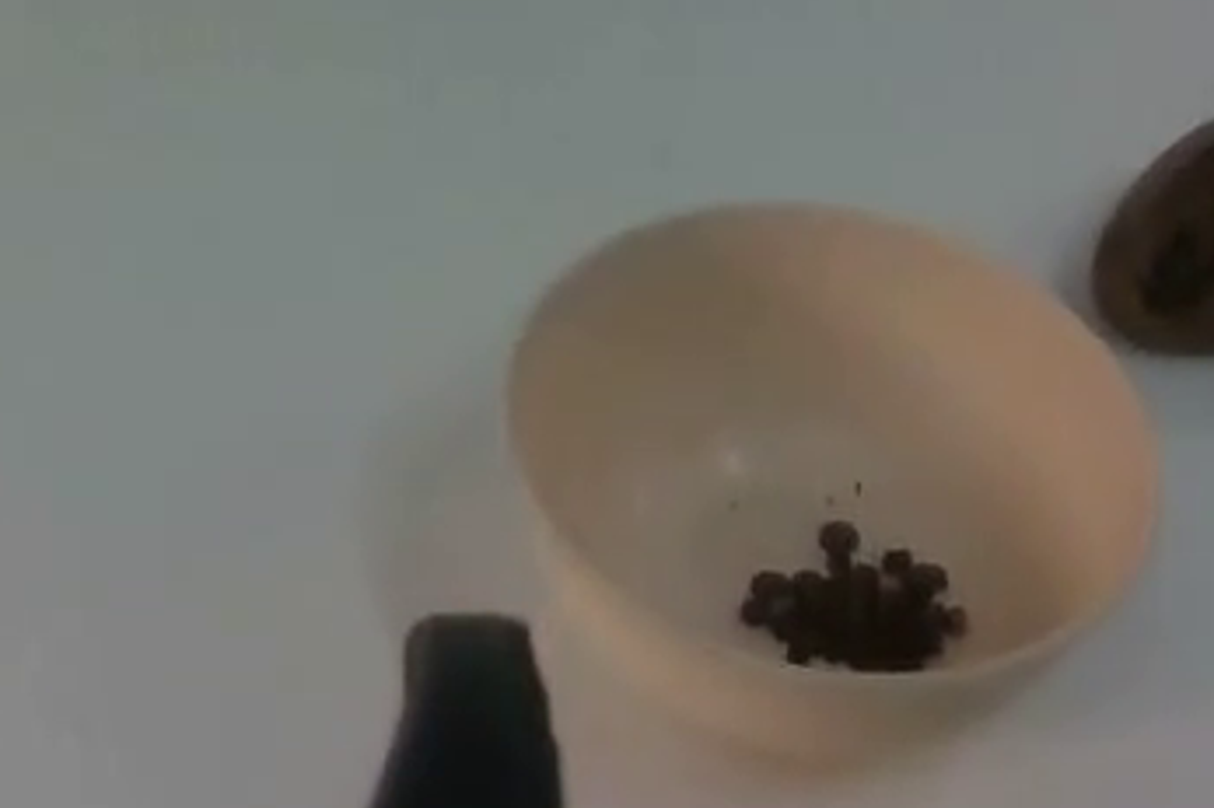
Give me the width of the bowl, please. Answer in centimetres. 14.7
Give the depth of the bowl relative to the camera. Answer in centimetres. 56.1
